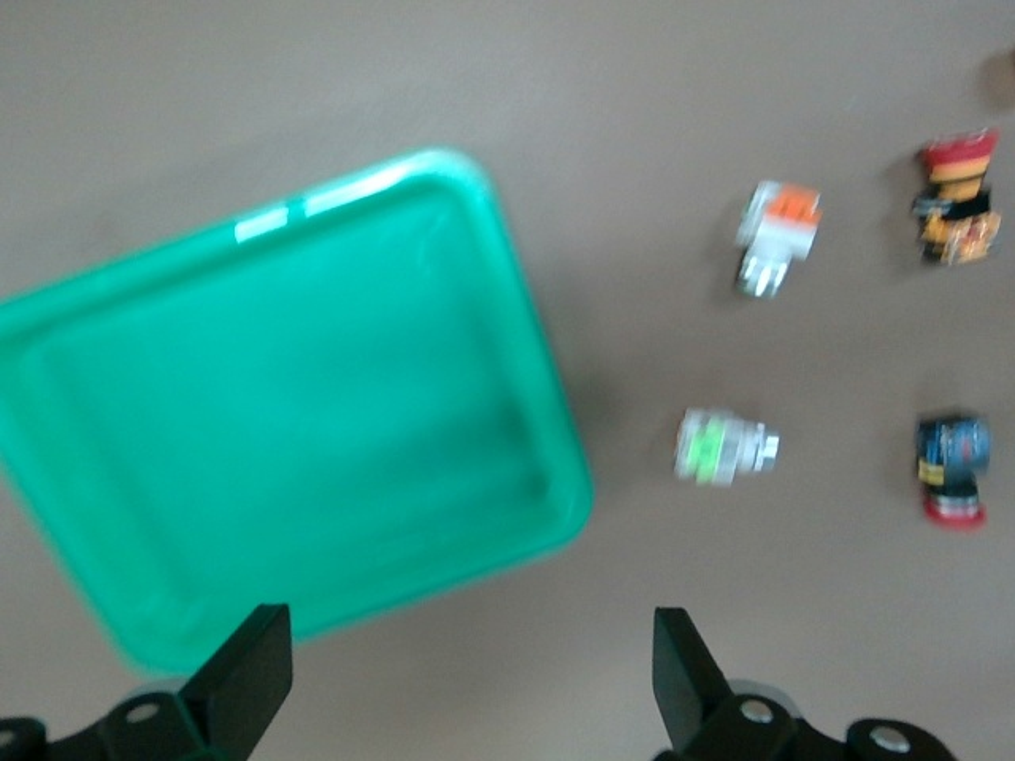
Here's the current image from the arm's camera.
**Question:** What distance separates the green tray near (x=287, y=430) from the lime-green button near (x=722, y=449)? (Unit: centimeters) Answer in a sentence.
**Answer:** The actual distance between the green tray near (x=287, y=430) and the lime-green button near (x=722, y=449) is close to 29.4 cm.

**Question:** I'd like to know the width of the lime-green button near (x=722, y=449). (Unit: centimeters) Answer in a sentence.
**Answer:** The span of the lime-green button near (x=722, y=449) from edge to edge is 5.1 cm.

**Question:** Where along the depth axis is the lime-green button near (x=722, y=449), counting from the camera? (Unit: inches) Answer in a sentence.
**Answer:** In camera coordinates, the lime-green button near (x=722, y=449) has a depth of 16.5 in.

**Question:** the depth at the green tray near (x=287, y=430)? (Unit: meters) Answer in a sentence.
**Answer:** Seen from the camera, the green tray near (x=287, y=430) lies at a depth of 0.409 m.

